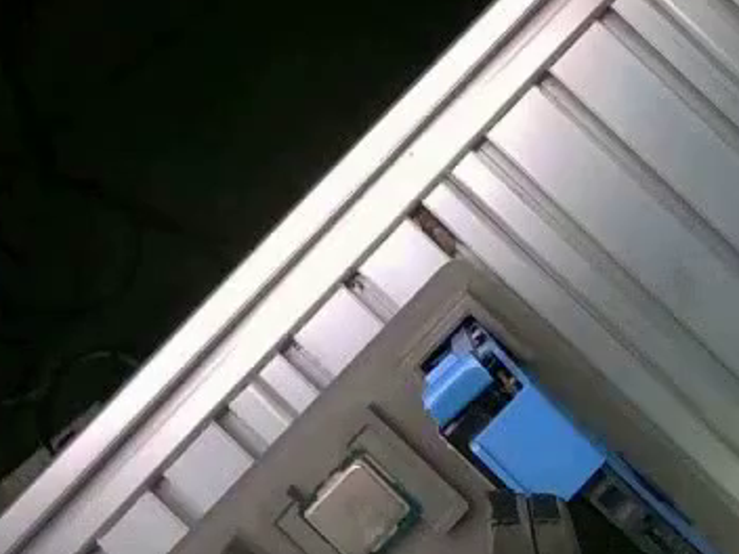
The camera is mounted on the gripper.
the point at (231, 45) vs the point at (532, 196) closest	point at (532, 196)
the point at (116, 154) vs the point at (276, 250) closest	point at (276, 250)
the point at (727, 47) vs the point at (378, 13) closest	point at (727, 47)
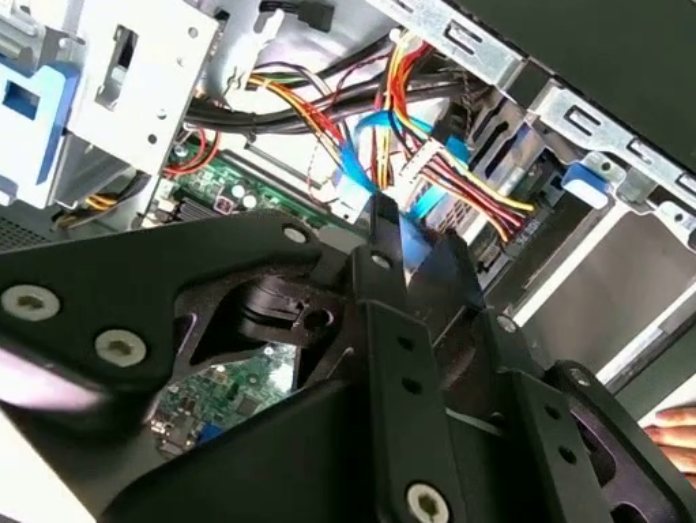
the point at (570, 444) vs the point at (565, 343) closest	point at (570, 444)
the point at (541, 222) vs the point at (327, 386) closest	point at (327, 386)
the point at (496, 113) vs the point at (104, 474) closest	point at (104, 474)
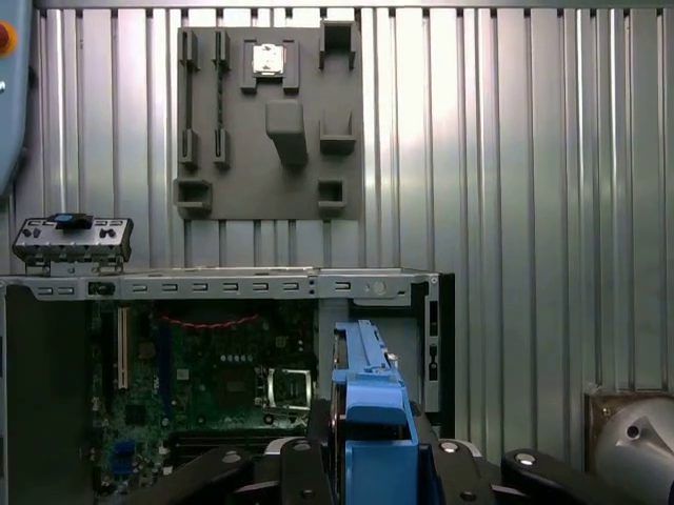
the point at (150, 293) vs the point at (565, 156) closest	point at (150, 293)
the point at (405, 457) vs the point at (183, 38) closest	point at (405, 457)
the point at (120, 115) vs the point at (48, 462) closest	point at (48, 462)
